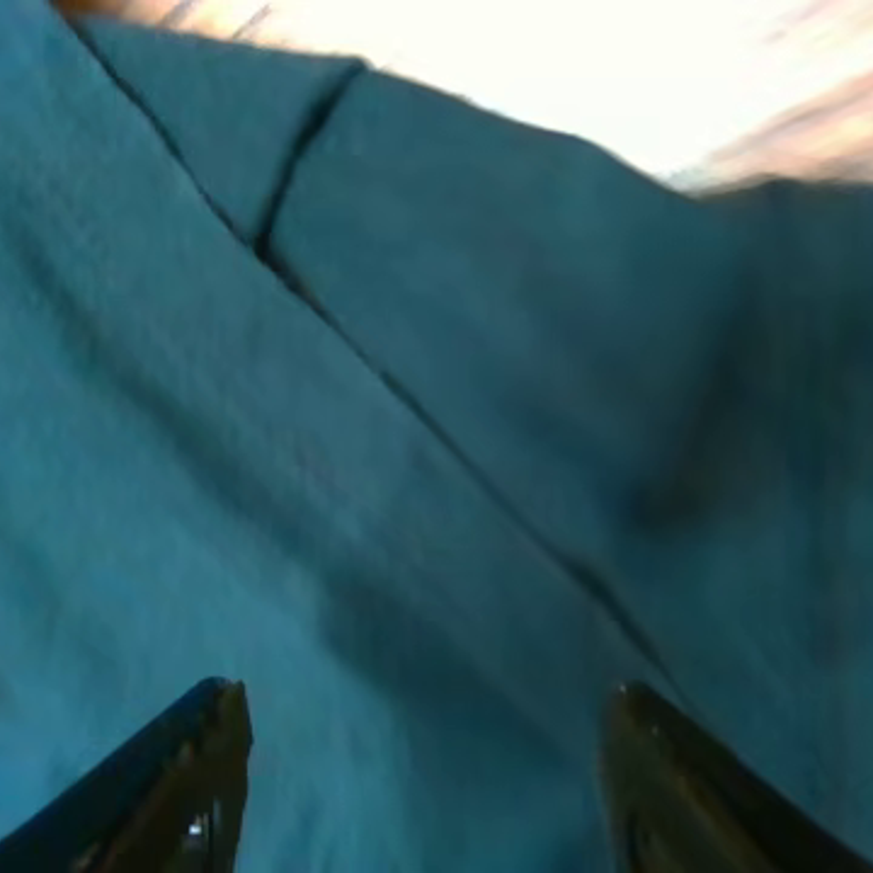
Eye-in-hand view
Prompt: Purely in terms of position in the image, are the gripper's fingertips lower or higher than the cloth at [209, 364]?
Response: lower

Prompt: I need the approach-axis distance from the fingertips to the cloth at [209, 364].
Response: around 6.3 centimetres

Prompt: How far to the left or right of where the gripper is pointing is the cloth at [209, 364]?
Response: left 3.9 centimetres

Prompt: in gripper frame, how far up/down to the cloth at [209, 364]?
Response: up 2.3 centimetres

